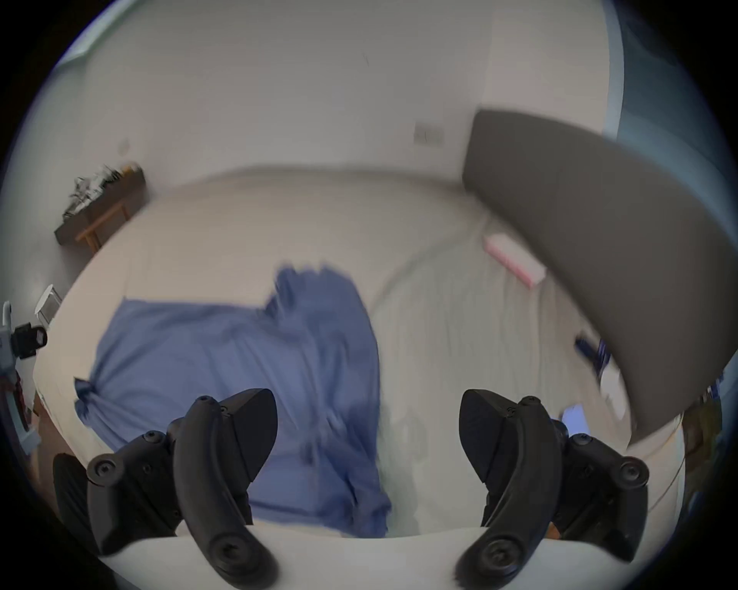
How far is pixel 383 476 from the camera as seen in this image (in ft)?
0.718

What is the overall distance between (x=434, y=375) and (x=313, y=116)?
4.262ft

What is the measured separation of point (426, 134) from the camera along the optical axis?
3.290 feet

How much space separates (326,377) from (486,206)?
1.066 metres

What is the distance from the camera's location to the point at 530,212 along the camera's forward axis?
64.1cm

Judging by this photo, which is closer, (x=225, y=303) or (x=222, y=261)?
(x=225, y=303)

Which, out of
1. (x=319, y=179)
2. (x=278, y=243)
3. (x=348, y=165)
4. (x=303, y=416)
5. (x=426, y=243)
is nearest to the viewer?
(x=303, y=416)

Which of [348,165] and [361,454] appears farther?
[348,165]

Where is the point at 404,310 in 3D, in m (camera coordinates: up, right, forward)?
(-0.029, 0.068, 0.421)

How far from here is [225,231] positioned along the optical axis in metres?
0.587

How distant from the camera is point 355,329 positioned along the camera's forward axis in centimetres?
37.4

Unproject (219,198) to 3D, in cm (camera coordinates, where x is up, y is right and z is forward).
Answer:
(44.9, -69.2, 79.1)

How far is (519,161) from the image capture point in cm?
64.1

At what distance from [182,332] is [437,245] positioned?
0.671m

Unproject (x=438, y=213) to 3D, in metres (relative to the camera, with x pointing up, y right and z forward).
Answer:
(0.314, 0.267, 0.775)

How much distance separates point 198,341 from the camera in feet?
1.054

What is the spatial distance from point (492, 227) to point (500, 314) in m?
0.497

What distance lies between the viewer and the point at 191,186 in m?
0.986

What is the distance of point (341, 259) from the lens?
517 mm

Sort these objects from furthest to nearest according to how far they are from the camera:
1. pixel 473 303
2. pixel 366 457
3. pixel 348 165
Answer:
1. pixel 348 165
2. pixel 473 303
3. pixel 366 457

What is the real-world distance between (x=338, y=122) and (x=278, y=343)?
117.9 cm

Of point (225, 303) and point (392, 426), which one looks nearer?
point (392, 426)

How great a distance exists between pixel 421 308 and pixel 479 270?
24.7 cm
